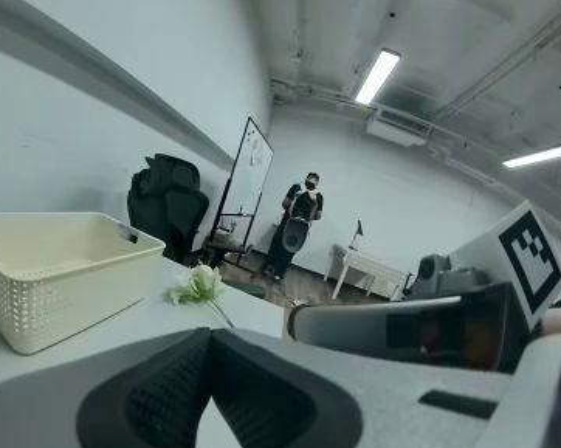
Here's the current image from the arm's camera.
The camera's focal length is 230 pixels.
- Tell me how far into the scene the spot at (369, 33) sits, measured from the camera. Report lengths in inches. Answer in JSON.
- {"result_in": 92.1}
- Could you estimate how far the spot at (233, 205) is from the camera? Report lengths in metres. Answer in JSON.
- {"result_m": 2.230}
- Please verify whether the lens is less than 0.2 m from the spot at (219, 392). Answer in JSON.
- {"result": true}
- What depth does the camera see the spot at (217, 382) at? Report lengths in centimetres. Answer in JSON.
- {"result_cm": 9.2}
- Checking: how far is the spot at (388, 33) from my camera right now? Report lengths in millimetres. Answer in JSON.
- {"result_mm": 2271}
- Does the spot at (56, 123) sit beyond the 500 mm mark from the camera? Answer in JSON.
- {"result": true}
